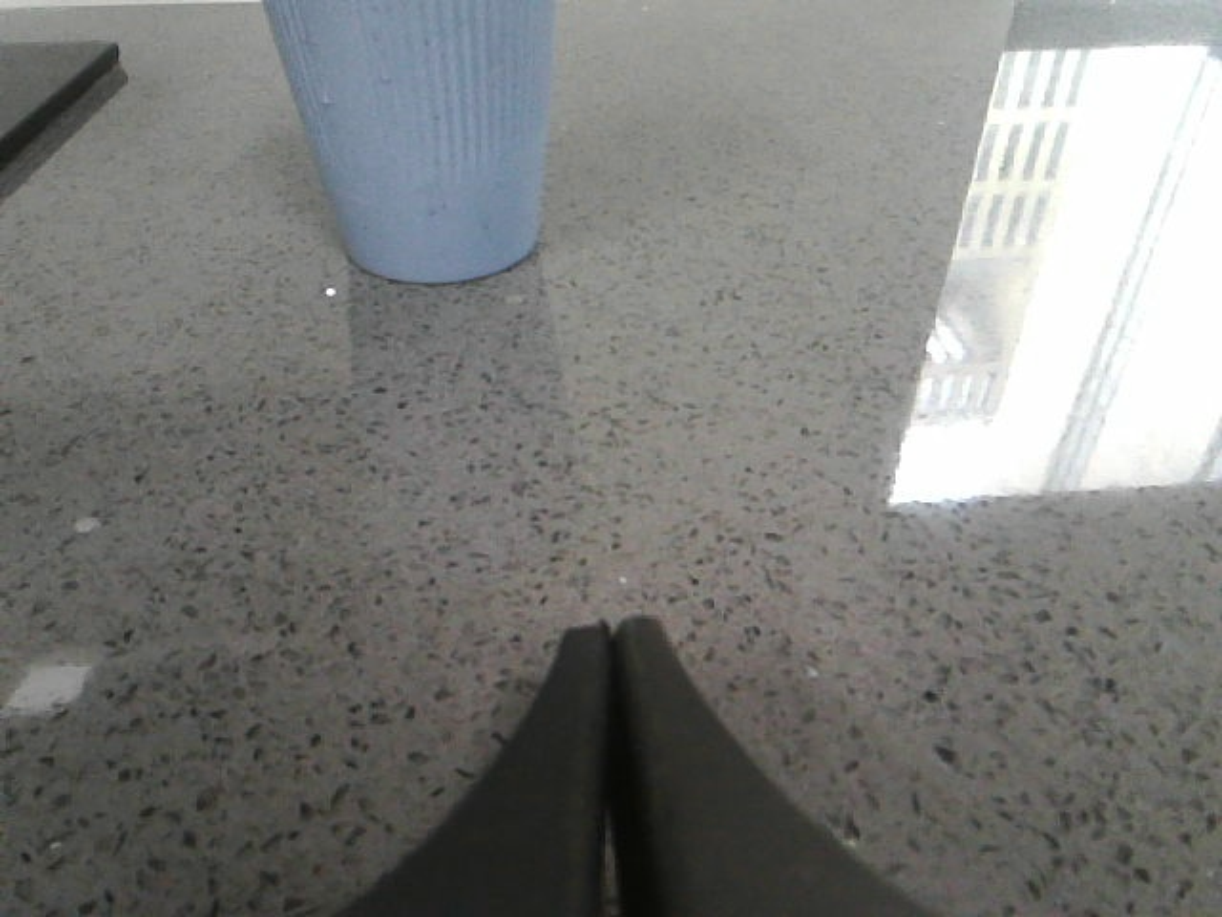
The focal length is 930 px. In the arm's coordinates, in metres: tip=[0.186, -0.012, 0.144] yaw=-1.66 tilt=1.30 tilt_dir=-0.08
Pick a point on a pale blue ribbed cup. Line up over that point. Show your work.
Pale blue ribbed cup: at (415, 125)
Where the gripper would land: (630, 829)
Offset right in the picture ≈ -0.047 m
Offset up in the picture ≈ 0.154 m
Picture right, in the arm's axes = (cos(yaw), sin(yaw)) = (cos(-1.66), sin(-1.66)) = (-0.089, -0.996)
Picture up, in the arm's axes = (-sin(yaw), cos(yaw)) = (0.996, -0.089)
Move = offset right * picture right + offset up * picture up = -0.047 * (-0.089, -0.996) + 0.154 * (0.996, -0.089) = (0.158, 0.033) m
New position = tip + move = (0.186, -0.012) + (0.158, 0.033) = (0.344, 0.021) m
Distance to move = sqrt(0.158^2 + 0.033^2) = 0.161 m
Lined up to begin with (within 0.02 m)? 0.161 >= 0.02, so no
